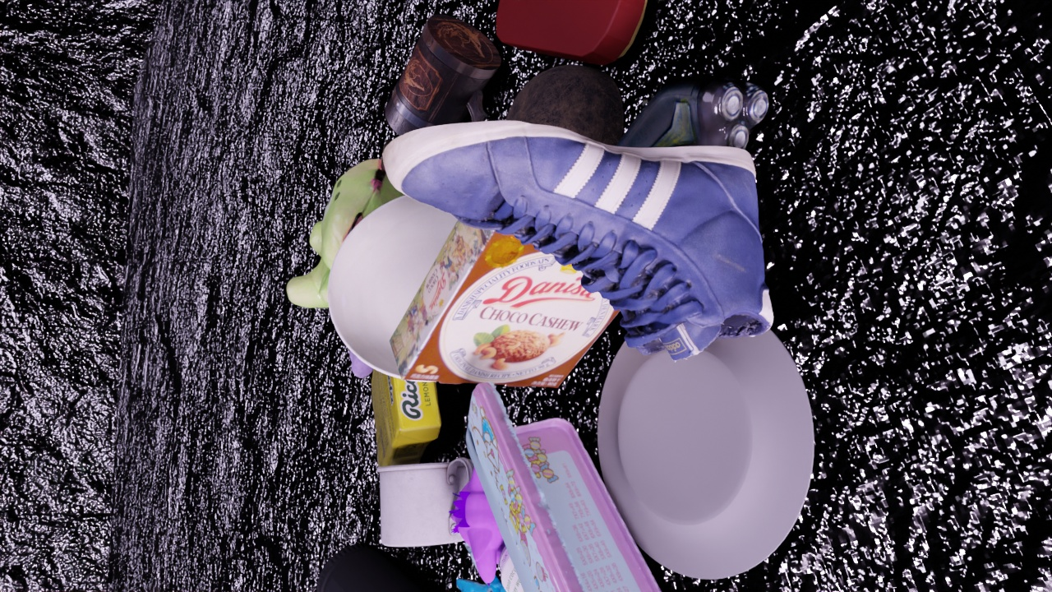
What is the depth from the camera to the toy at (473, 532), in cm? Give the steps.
Opposite edges: (462, 488), (502, 591)
True span across the line of sight ≈ 8.6 cm
Apparent span = √((502 - 462)² + (591 - 488)²) = 110 px
Focal length ≈ 750 px
Distance from the camera = focal length · true span / apparent span = 750 · 8.6 / 110 = 58.6 cm
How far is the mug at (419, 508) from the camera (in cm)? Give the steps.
Opposite edges: (377, 470), (472, 470)
True span across the line of sight ≈ 8.4 cm
Apparent span = 472 - 377 = 95 px
Distance from the camera = focal length · true span / apparent span = 750 · 8.4 / 95 = 66.3 cm
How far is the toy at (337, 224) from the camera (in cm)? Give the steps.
Opposite edges: (381, 160), (290, 300)
True span across the line of sight ≈ 18.8 cm
Apparent span = √((381 - 290)² + (300 - 160)²) = 167 px
Distance from the camera = focal length · true span / apparent span = 750 · 18.8 / 167 = 84.4 cm
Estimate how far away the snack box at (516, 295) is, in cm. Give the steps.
Opposite edges: (421, 283), (573, 369)
True span across the line of sight ≈ 12.5 cm
Apparent span = √((573 - 421)² + (369 - 283)²) = 175 px
Distance from the camera = focal length · true span / apparent span = 750 · 12.5 / 175 = 53.6 cm
